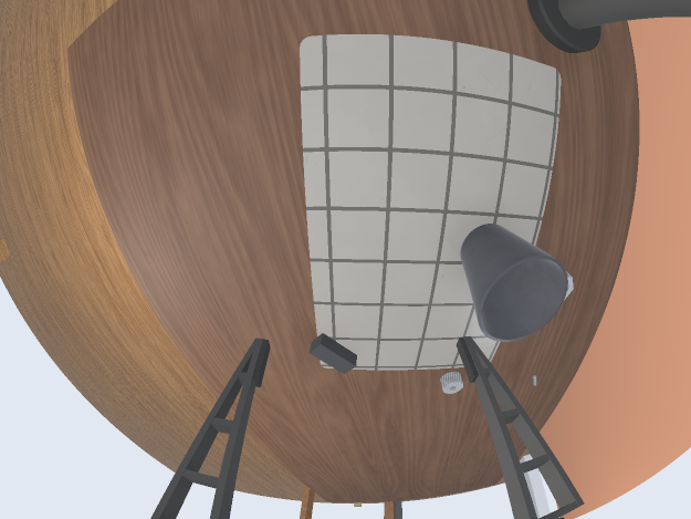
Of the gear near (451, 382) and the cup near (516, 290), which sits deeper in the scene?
the gear

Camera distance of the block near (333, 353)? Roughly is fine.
34 cm

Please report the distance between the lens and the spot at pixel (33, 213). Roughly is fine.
102 cm

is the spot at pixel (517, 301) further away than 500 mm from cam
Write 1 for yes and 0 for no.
0

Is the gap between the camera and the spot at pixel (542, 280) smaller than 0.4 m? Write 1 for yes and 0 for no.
1

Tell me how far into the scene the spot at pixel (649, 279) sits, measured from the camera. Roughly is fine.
36 cm

